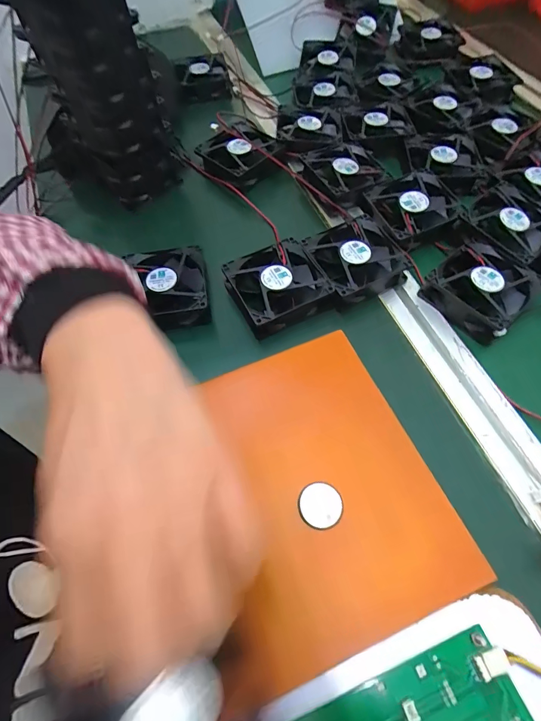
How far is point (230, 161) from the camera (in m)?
0.440
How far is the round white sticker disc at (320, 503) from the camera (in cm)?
25.6
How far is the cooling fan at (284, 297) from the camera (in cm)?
36.0
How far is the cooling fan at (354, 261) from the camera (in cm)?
37.2
